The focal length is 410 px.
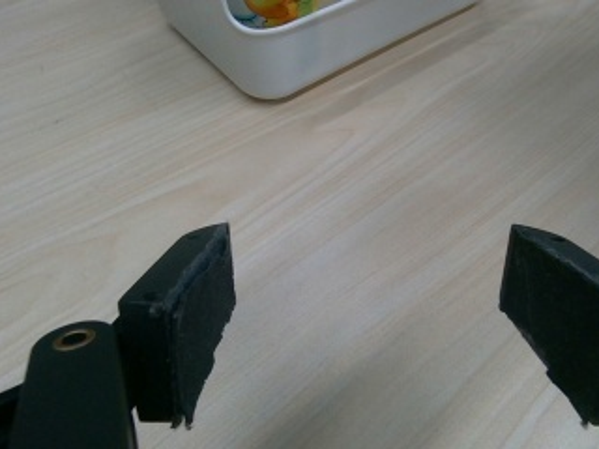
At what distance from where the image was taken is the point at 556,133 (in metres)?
0.222

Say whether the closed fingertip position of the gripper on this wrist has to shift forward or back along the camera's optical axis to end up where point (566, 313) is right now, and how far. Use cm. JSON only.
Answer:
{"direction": "back", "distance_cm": 3.7}

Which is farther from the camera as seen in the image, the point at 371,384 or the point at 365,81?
the point at 365,81

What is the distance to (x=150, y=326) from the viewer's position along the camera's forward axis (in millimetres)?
68

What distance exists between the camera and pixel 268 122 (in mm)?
233

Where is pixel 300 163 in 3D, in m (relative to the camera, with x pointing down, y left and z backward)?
(-0.032, -0.001, -0.216)

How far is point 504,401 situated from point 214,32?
0.725 feet

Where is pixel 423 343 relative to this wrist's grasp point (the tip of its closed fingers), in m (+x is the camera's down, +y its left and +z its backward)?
(0.041, -0.032, -0.050)

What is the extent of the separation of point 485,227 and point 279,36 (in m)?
0.136

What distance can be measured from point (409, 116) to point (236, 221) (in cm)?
11.8

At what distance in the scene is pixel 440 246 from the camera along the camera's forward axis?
18.6cm

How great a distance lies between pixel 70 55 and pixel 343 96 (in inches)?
7.03

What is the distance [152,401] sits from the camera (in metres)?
0.071

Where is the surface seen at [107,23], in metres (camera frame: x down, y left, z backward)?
(-0.139, 0.132, -0.291)

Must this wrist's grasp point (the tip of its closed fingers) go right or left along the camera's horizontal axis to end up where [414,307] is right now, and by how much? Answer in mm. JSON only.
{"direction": "right", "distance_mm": 30}

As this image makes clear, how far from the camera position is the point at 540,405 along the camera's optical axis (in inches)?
5.79

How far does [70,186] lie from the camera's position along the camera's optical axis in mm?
213

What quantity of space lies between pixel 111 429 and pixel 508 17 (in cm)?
34.5

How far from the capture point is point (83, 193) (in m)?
0.211

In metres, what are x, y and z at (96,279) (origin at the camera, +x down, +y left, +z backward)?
(0.024, 0.088, -0.184)

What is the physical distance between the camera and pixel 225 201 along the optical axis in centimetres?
20.5

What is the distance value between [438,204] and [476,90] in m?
0.095

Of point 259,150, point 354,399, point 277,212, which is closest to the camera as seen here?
point 354,399

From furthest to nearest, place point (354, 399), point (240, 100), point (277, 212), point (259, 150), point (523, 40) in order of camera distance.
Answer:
point (523, 40), point (240, 100), point (259, 150), point (277, 212), point (354, 399)

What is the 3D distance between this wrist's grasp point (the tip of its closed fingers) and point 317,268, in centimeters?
7.2

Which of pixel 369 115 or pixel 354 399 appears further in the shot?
pixel 369 115

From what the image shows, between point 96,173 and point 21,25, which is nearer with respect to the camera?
point 96,173
